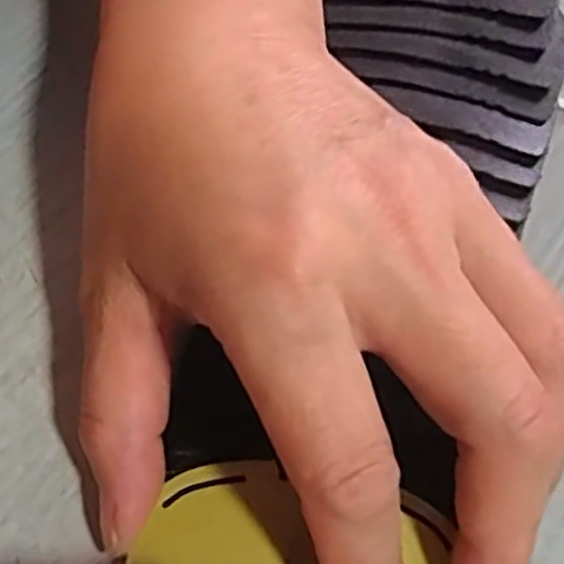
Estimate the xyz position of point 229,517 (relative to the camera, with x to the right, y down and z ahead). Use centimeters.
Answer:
(-1.2, 5.5, 18.9)

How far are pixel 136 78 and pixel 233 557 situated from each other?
11.2 cm

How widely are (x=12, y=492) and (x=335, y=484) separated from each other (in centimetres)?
9.2

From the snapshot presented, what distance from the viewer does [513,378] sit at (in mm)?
159

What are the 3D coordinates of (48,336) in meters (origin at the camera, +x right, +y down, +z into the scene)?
(-0.063, 0.015, 0.219)

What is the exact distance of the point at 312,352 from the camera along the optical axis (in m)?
0.15

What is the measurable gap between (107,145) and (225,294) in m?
0.06

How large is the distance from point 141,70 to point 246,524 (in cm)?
10.8

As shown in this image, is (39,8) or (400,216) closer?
(400,216)

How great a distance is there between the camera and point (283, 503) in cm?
19.1

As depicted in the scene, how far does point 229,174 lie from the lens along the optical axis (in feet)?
0.53

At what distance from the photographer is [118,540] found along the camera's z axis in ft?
0.60

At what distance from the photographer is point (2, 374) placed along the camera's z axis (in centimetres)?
21.3

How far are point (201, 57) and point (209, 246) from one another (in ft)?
0.17

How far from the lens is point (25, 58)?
25.9 cm

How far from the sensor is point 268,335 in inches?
5.89

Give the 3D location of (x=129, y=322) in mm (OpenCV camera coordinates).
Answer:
(-35, 9, 183)

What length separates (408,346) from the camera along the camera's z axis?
162 millimetres

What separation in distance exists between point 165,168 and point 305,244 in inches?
1.43
